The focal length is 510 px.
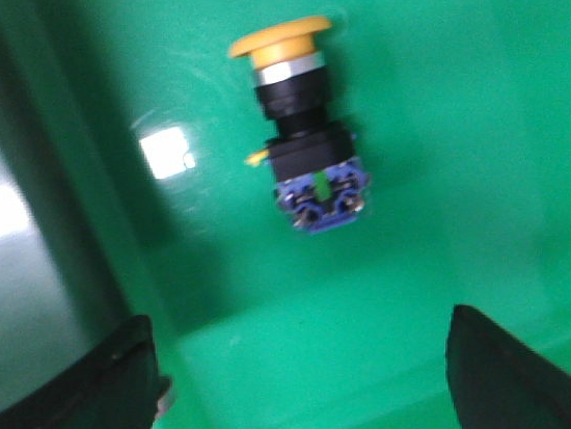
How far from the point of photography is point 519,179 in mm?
225

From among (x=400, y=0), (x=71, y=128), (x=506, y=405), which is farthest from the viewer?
(x=400, y=0)

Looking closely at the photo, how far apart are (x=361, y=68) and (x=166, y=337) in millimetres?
141

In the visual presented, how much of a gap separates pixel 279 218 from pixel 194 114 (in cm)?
5.6

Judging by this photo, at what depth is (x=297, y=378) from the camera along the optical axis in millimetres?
233

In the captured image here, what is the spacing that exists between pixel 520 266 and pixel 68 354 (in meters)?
0.19

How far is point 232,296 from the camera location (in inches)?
8.82

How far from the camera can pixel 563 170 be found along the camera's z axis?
0.23 m

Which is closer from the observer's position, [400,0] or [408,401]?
[400,0]

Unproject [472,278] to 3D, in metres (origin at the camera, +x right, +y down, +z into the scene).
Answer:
(0.085, 0.029, 0.232)

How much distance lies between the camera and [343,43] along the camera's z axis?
0.690 ft

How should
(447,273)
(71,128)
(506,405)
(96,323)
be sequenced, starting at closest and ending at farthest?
(506,405), (96,323), (71,128), (447,273)

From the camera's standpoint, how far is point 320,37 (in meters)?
0.21

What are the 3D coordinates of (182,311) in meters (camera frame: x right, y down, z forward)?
(-0.045, 0.042, 0.223)

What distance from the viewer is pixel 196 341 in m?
0.23

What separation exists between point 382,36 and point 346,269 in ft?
0.33

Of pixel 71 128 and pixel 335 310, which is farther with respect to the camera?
pixel 335 310

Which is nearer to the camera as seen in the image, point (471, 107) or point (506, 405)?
point (506, 405)

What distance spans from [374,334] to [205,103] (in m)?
0.13

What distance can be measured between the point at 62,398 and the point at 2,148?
3.52 inches

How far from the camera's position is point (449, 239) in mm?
227

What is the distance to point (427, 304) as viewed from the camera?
23.2cm

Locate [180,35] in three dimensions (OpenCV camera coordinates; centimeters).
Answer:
(-4.2, -7.1, 20.6)
